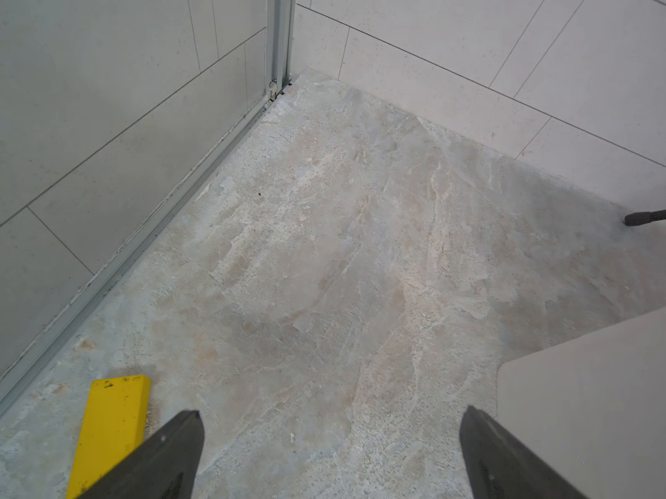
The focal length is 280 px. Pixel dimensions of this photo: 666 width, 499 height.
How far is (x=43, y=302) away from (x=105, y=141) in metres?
0.132

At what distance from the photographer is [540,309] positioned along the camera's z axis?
0.979 feet

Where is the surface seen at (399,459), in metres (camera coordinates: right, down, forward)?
(0.048, 0.143, 0.195)

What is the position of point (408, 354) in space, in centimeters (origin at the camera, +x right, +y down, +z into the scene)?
(6.5, 8.7, 23.9)

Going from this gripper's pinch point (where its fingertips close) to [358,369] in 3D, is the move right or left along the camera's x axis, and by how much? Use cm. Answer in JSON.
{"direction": "right", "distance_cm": 2.1}

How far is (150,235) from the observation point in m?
0.294

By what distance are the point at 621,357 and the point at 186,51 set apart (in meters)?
0.414

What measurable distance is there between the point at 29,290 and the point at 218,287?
13.5cm

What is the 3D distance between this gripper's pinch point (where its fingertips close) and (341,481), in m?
0.128

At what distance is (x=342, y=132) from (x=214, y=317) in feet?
0.915

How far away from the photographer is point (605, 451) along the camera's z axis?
144mm

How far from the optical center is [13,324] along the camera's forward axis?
0.203m

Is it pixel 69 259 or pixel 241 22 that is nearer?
pixel 69 259

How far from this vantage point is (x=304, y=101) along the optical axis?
15.90 inches

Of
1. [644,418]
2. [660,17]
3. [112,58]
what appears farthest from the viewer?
[660,17]

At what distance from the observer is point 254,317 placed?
22.8cm

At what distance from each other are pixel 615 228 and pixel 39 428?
647 mm

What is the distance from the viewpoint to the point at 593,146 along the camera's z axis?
0.424 meters

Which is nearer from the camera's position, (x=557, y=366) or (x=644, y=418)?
(x=644, y=418)

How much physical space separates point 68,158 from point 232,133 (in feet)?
0.686

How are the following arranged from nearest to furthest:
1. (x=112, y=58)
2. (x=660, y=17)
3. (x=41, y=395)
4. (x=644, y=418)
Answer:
(x=644, y=418) → (x=41, y=395) → (x=112, y=58) → (x=660, y=17)

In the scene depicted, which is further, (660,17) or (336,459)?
(660,17)

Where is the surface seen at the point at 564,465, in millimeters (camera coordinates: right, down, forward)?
(138, 121, 161)

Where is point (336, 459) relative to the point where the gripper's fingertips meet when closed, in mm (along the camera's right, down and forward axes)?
(3, 82, 95)

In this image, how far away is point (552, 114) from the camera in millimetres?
414

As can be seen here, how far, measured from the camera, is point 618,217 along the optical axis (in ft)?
1.384

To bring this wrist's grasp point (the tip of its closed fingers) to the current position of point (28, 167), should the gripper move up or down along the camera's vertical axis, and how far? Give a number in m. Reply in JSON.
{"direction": "up", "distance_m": 0.106}
